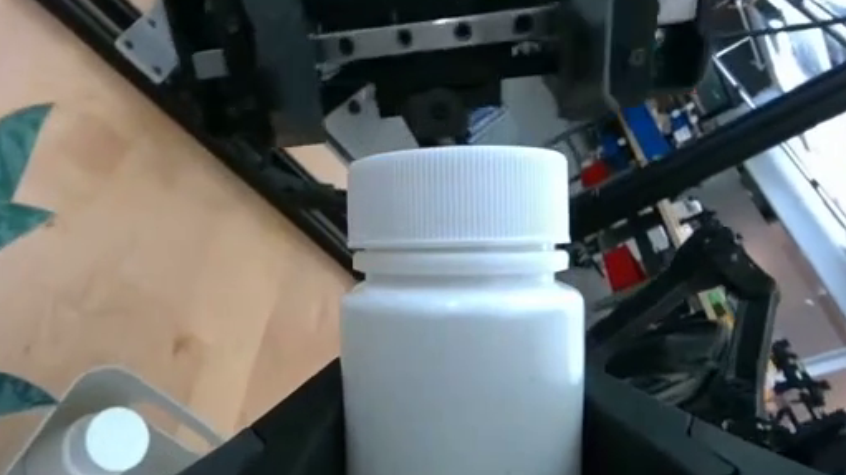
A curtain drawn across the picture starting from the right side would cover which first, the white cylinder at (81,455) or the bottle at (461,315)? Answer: the bottle
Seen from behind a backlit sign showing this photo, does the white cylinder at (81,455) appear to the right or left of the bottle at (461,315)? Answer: right
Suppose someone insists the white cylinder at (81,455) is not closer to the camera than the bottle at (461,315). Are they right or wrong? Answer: right
